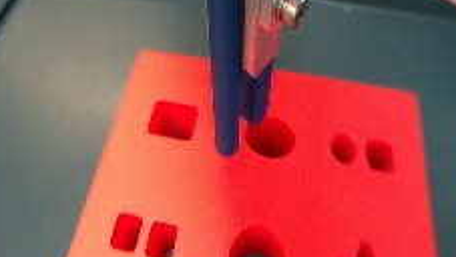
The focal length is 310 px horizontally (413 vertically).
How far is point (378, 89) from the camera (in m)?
0.25
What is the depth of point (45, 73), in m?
0.34
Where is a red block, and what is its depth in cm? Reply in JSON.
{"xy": [332, 193], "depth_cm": 21.2}
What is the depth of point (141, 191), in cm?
22.0
